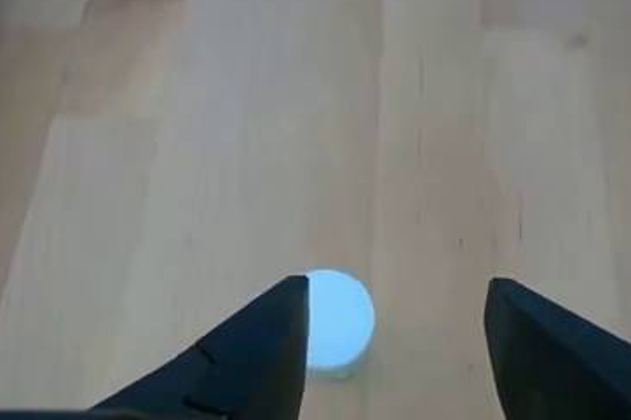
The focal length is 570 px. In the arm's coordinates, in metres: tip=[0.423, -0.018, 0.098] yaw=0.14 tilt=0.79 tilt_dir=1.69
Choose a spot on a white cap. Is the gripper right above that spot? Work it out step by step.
White cap: at (342, 316)
Spot straight below the gripper: (376, 385)
Error right in the picture ≈ -0.012 m
Error up in the picture ≈ 0.009 m
Picture right, in the arm's axes = (cos(yaw), sin(yaw)) = (cos(0.14), sin(0.14)) = (0.990, 0.140)
Picture up, in the arm's axes = (-sin(yaw), cos(yaw)) = (-0.140, 0.990)
Move = error right · picture right + error up · picture up = -0.012 · (0.990, 0.140) + 0.009 · (-0.140, 0.990) = (-0.013, 0.007) m
Goal = tip + move = (0.423, -0.018) + (-0.013, 0.007) = (0.410, -0.011) m
Distance to move = √((-0.013)² + 0.007²) = 0.015 m
Lined up (within 0.02 m)? 0.015 < 0.02, so yes
